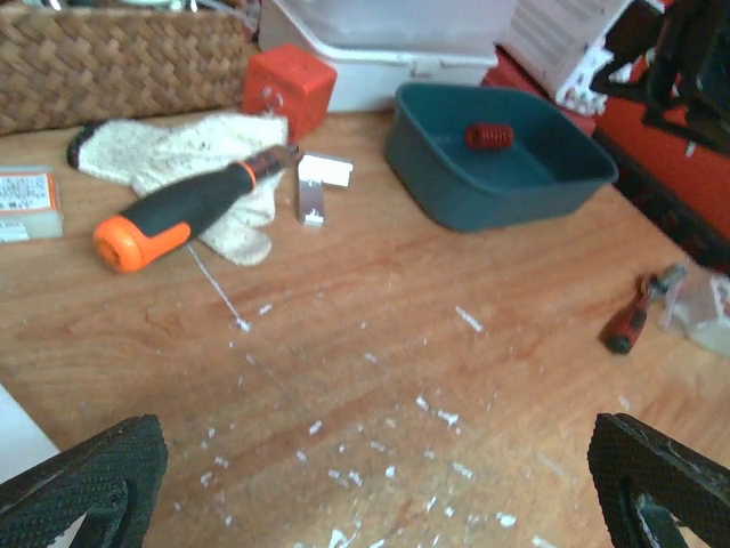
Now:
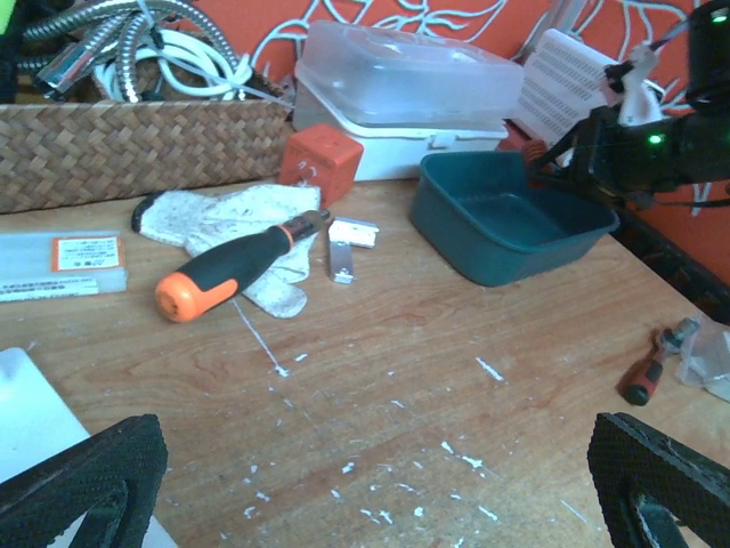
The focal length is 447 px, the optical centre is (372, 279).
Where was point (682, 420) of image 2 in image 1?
[662, 369]
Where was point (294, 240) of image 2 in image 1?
[258, 178]
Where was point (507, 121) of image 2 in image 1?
[497, 46]
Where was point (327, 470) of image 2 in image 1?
[293, 431]
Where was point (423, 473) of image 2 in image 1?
[396, 431]
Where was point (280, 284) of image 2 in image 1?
[241, 228]
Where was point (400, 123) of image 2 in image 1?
[379, 45]
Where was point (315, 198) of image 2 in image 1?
[282, 130]
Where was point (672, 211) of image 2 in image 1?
[665, 151]
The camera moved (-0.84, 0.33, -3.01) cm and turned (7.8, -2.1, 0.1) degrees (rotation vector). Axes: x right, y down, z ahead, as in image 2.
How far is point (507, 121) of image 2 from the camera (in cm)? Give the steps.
Match in image 1: (497, 46)
Lens distortion: small
Without the rotation = (497, 46) rotated by (-7.8, 2.1, -0.1) degrees = (507, 116)
Parallax in y = 116 - 121 = -5 px, too small to triangulate
Depth ≈ 73.9 cm
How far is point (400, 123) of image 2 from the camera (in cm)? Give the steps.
Match in image 1: (379, 45)
Lens distortion: small
Without the rotation = (379, 45) rotated by (-7.8, 2.1, -0.1) degrees = (394, 118)
Parallax in x = 394 - 400 = -6 px, too small to triangulate
Depth ≈ 48.7 cm
